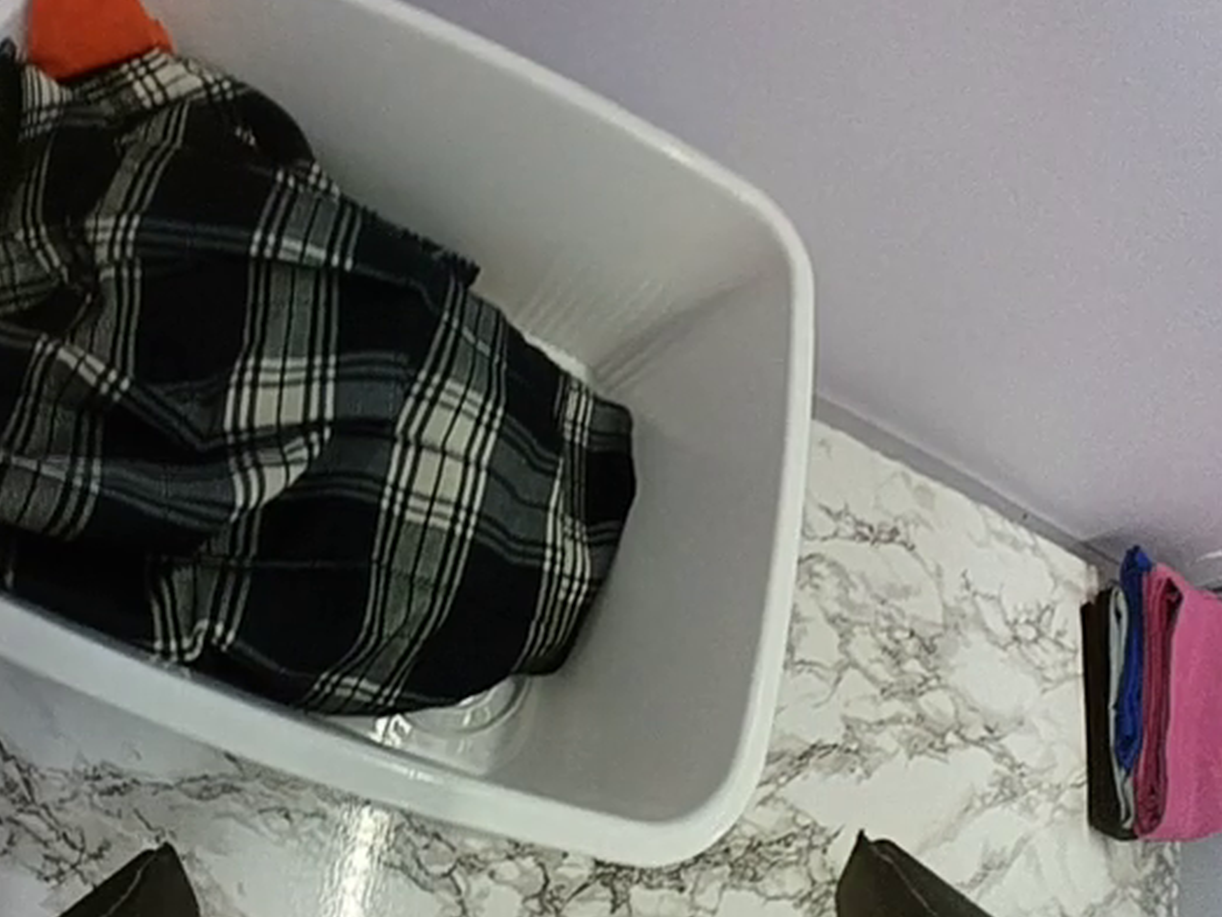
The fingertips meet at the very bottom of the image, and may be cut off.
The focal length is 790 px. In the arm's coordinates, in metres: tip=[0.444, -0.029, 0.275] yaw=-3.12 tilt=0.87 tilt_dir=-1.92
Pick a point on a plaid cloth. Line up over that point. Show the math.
Plaid cloth: at (138, 379)
Going straight down, the gripper lands at: (287, 813)
Error right in the image: about -0.076 m
Error up in the image: about 0.146 m
Image right, in the arm's axes = (cos(yaw), sin(yaw)) = (cos(-3.12), sin(-3.12)) = (-1.000, -0.022)
Image up, in the arm's axes = (-sin(yaw), cos(yaw)) = (0.022, -1.000)
Move = error right * image right + error up * image up = -0.076 * (-1.000, -0.022) + 0.146 * (0.022, -1.000) = (0.079, -0.144) m
Goal = tip + move = (0.444, -0.029) + (0.079, -0.144) = (0.523, -0.173) m
Length of the move = sqrt(0.079^2 + (-0.144)^2) = 0.164 m
Already lined up (within 0.02 m)? 0.164 >= 0.02, so no
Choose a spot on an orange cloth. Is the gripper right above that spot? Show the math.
Orange cloth: at (87, 17)
Going straight down, the gripper lands at: (287, 813)
Error right in the image: about -0.131 m
Error up in the image: about 0.276 m
Image right, in the arm's axes = (cos(yaw), sin(yaw)) = (cos(-3.12), sin(-3.12)) = (-1.000, -0.022)
Image up, in the arm's axes = (-sin(yaw), cos(yaw)) = (0.022, -1.000)
Move = error right * image right + error up * image up = -0.131 * (-1.000, -0.022) + 0.276 * (0.022, -1.000) = (0.137, -0.273) m
Goal = tip + move = (0.444, -0.029) + (0.137, -0.273) = (0.581, -0.302) m
Length of the move = sqrt(0.137^2 + (-0.273)^2) = 0.305 m
Lined up (within 0.02 m)? 0.305 >= 0.02, so no
